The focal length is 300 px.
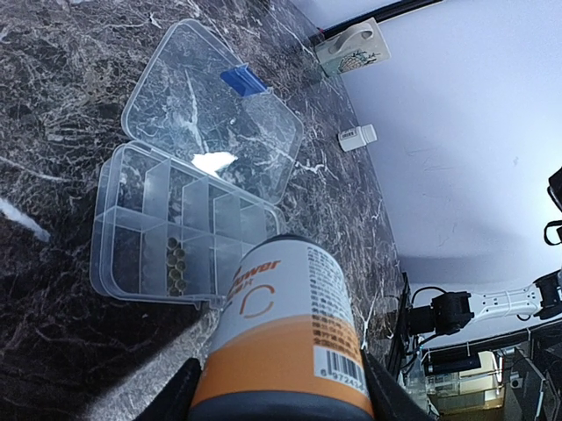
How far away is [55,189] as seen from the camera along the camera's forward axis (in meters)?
0.097

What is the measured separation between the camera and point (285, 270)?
0.104 m

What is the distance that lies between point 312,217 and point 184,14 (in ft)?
0.731

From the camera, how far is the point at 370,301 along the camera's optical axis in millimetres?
415

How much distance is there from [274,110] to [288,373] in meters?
0.269

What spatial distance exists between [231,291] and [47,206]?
7.9 cm

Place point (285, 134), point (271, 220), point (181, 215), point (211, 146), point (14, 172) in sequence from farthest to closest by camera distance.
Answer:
point (285, 134), point (271, 220), point (211, 146), point (181, 215), point (14, 172)

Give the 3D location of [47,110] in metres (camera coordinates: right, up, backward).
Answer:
(-0.095, 0.043, -0.097)

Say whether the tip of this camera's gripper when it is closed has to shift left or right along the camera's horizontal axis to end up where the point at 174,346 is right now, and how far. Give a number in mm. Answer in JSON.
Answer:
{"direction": "left", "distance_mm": 49}

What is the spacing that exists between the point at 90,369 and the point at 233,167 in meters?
0.154

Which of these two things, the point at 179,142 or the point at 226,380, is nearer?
the point at 226,380

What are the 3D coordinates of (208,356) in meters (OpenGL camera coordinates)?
(-0.019, -0.042, -0.080)

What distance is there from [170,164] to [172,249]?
4.1 cm

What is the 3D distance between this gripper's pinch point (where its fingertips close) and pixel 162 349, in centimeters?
6.0

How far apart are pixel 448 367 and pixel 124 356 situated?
0.995 metres

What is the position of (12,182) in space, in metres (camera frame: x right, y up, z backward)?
(-0.095, 0.011, -0.081)

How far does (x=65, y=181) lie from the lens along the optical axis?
0.331 ft

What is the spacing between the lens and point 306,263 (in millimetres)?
110

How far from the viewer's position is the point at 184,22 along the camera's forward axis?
0.640ft

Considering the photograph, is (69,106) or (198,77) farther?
(198,77)

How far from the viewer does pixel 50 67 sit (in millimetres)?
99

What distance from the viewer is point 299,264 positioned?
0.108 metres

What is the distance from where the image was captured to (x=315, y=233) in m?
0.301

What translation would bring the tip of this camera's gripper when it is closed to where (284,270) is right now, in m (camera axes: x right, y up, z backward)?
(0.001, 0.034, -0.011)

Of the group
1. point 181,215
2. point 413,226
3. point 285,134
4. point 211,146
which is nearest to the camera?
point 181,215

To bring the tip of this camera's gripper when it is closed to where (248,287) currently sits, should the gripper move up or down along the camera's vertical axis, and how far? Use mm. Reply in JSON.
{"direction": "up", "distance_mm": 29}

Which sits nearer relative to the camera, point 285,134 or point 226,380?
point 226,380
